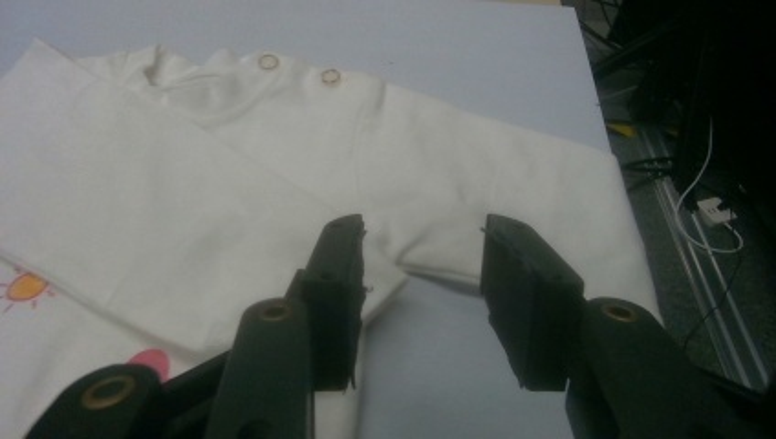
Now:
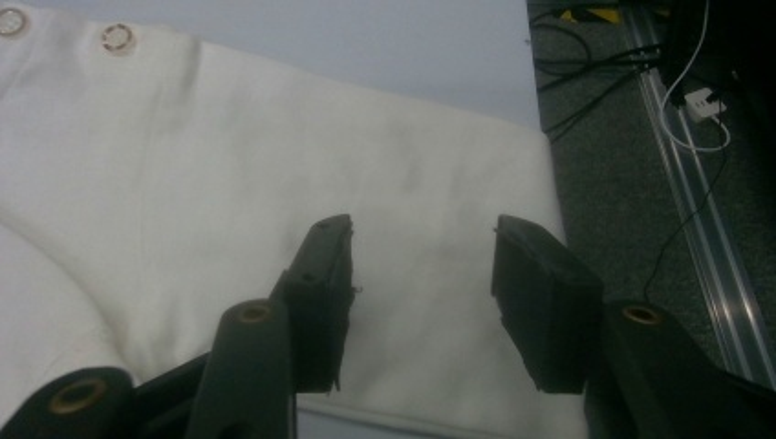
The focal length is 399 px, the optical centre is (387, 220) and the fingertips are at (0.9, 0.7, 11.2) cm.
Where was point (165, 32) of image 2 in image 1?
[363, 75]
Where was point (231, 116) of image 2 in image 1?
[409, 125]
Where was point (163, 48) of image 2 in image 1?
[361, 84]
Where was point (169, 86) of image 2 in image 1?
[367, 105]
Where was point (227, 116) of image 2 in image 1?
[406, 125]
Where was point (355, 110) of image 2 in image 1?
[489, 131]
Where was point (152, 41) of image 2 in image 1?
[354, 80]
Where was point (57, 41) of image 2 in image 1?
[295, 74]
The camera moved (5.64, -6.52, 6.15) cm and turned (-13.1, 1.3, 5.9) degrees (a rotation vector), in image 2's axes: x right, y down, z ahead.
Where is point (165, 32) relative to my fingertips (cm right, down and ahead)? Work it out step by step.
In image 1: (363, 75)
Lens distortion: small
With the camera's turn undone = (363, 75) rotated by (13.1, -1.3, -5.9) degrees = (329, -36)
Disparity in x = 329 - 165 = 164 px
Pixels from centre = 329 - 387 = -58 px
Depth = (focal length * move right - pixels from centre * move ahead) / disparity = (399 * 5.64 - (-58) * 6.15) / 164 = (2250.36 - (-356.7)) / 164 = 2607.06 / 164 = 15.9 cm
Right of the camera = (x - centre x) * depth / focal length = (165 - 387) * 15.9 / 399 = -8.8 cm
Down from the camera = (y - centre y) * depth / focal length = (32 - 220) * 15.9 / 399 = -7.5 cm
Offset = (right, down, depth) - fingertips = (-8.8, -7.5, 15.9) - (0.9, 0.7, 11.2) = (-9.7, -8.2, 4.7) cm
Would the fingertips close on that exact spot? no
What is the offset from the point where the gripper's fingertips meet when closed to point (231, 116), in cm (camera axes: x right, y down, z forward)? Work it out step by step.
In image 1: (409, 125)
Lens distortion: small
With the camera's turn undone = (409, 125) rotated by (13.1, -1.3, -5.9) degrees = (386, 20)
Disparity in x = 386 - 231 = 155 px
Pixels from centre = 386 - 387 = -1 px
Depth = (focal length * move right - pixels from centre * move ahead) / disparity = (399 * 5.64 - (-1) * 6.15) / 155 = (2250.36 - (-6.15)) / 155 = 2256.51 / 155 = 14.6 cm
Right of the camera = (x - centre x) * depth / focal length = (231 - 387) * 14.6 / 399 = -5.7 cm
Down from the camera = (y - centre y) * depth / focal length = (116 - 220) * 14.6 / 399 = -3.8 cm
Offset = (right, down, depth) - fingertips = (-5.7, -3.8, 14.6) - (0.9, 0.7, 11.2) = (-6.6, -4.5, 3.4) cm
Would the fingertips close on that exact spot? no
